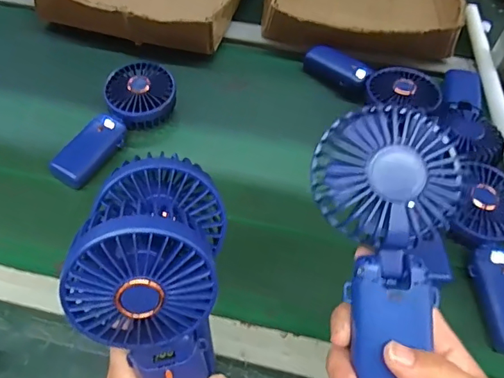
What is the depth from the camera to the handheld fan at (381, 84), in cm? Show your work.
Opposite edges: (303, 63), (441, 99)
True span across the view ≈ 19.0 cm
Apparent span = √((441 - 303)² + (99 - 63)²) = 143 px
Focal length ≈ 470 px
Depth = focal length × true span / apparent span = 470 × 19.0 / 143 = 62.4 cm
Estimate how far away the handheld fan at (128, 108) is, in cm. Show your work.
Opposite edges: (50, 172), (171, 74)
True span across the view ≈ 18.8 cm
Apparent span = √((171 - 50)² + (172 - 74)²) = 156 px
Depth = focal length × true span / apparent span = 470 × 18.8 / 156 = 56.6 cm
